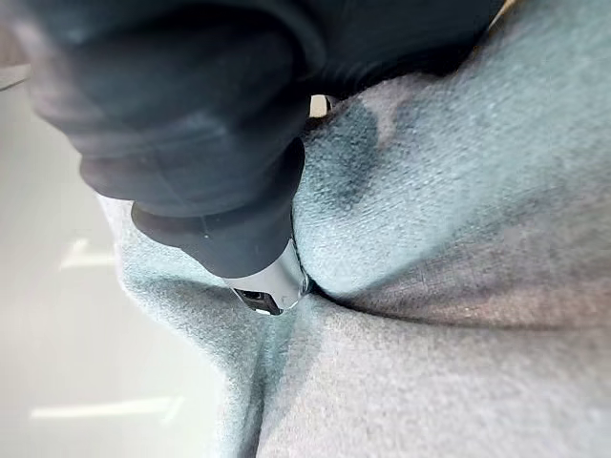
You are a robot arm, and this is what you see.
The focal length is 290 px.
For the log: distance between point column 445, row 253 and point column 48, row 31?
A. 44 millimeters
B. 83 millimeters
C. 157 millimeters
B
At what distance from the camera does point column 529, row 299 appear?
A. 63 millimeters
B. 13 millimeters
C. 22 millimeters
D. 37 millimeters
A
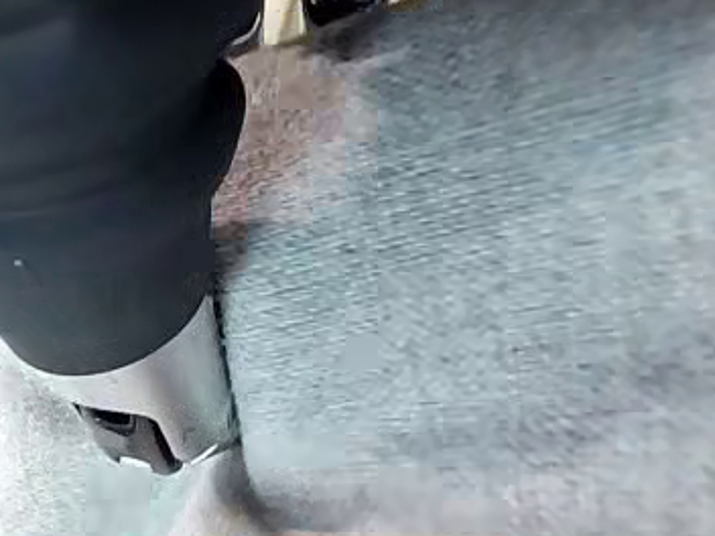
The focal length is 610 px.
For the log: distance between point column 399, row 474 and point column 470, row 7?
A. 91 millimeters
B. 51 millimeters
B
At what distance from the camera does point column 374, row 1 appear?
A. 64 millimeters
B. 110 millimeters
B
